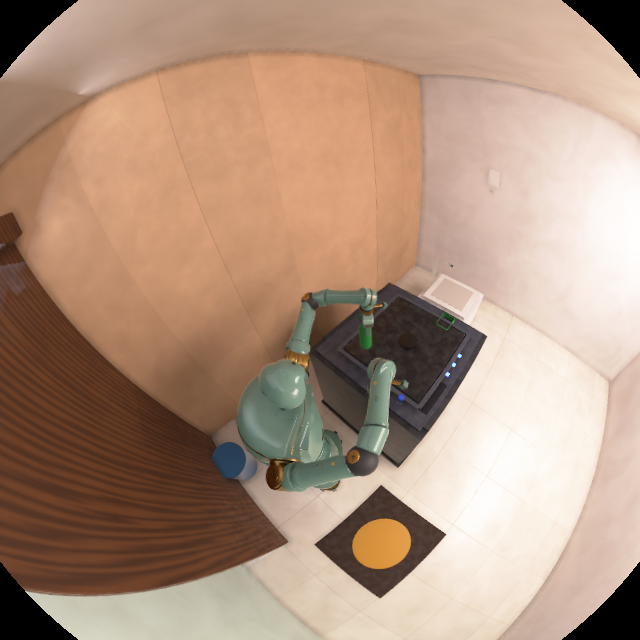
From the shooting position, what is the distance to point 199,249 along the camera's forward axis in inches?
47.14

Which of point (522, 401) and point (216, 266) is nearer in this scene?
point (216, 266)

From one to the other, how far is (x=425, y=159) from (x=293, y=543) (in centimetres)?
391.8

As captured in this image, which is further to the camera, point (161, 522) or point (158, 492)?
point (158, 492)

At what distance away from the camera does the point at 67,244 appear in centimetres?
63.9

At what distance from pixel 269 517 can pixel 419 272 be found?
337.4 centimetres

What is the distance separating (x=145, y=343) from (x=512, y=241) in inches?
132.97

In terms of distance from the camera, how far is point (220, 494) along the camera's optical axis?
1184 millimetres

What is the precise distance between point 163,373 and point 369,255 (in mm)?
2117

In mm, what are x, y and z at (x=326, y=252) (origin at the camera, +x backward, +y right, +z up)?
(-1925, 53, 552)

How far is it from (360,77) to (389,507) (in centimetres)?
329.0

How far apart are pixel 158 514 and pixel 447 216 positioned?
3463 millimetres

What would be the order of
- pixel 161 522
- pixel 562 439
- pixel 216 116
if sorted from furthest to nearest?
pixel 562 439
pixel 216 116
pixel 161 522

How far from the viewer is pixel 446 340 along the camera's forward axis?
1.34 m

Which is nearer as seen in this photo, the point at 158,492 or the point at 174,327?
the point at 158,492

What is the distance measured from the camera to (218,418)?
6.451ft

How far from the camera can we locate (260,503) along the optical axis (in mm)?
1546

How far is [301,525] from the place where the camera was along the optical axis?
139.7 centimetres

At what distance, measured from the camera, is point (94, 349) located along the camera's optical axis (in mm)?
931

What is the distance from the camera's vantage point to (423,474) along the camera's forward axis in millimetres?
1535

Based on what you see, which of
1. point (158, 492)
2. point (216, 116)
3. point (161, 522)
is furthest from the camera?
point (216, 116)

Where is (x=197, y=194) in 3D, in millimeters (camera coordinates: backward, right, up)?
(-1027, -637, 653)

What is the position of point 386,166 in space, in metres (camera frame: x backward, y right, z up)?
(-1.869, 0.616, 1.422)
